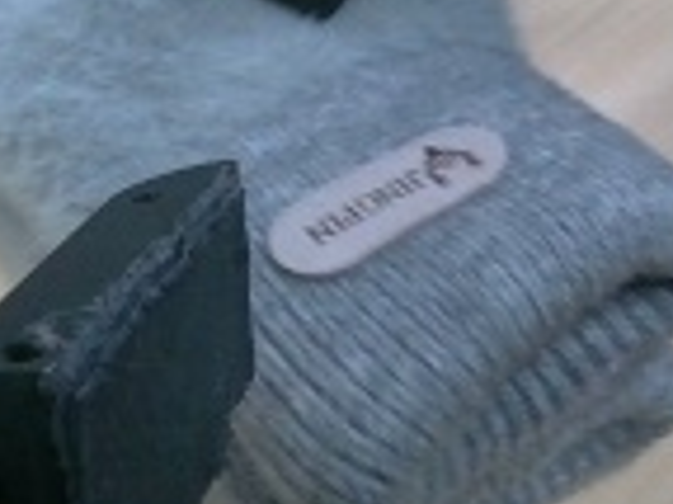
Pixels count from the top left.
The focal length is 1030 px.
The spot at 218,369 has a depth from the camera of 9.5cm.
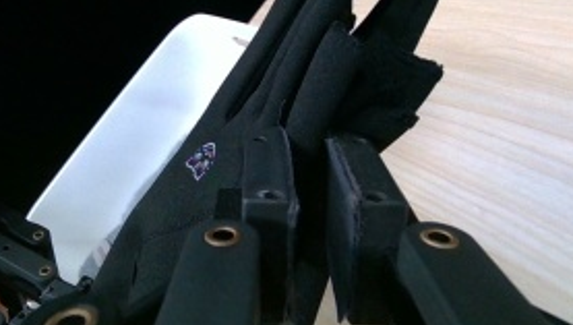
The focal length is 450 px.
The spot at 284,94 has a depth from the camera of 11.6cm.
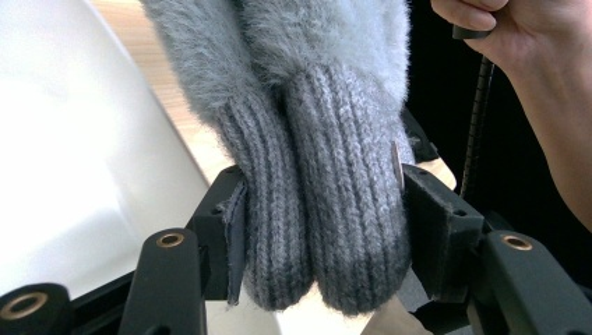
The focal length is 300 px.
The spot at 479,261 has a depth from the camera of 6.6cm.
